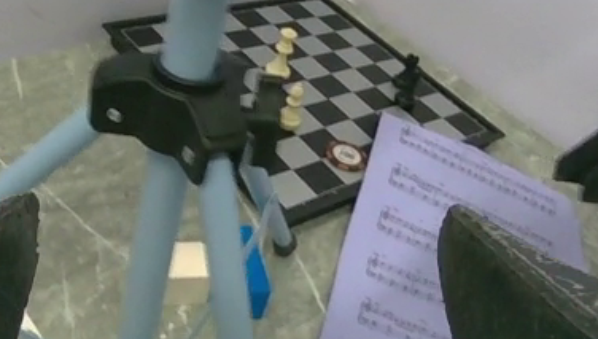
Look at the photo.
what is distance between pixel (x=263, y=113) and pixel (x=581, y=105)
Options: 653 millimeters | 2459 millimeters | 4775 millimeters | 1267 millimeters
653 millimeters
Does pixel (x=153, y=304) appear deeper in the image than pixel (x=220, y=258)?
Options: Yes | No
Yes
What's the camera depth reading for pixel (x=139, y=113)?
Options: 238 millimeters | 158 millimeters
238 millimeters
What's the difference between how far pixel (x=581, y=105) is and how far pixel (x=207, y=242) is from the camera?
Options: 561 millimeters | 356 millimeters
561 millimeters
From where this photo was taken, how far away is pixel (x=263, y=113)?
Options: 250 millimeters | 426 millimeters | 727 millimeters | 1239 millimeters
250 millimeters
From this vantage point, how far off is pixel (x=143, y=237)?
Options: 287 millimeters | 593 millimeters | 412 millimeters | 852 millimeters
287 millimeters
